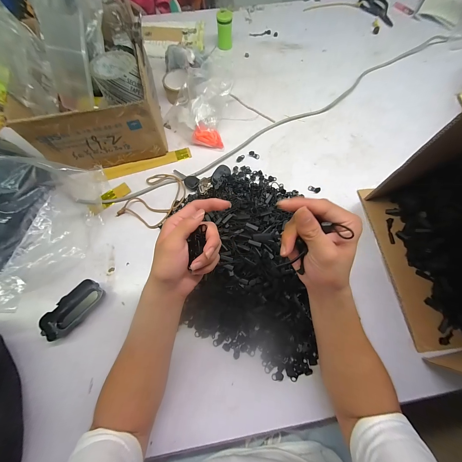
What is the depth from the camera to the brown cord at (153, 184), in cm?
48.9
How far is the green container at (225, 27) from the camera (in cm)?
66.1
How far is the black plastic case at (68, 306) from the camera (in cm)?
39.2
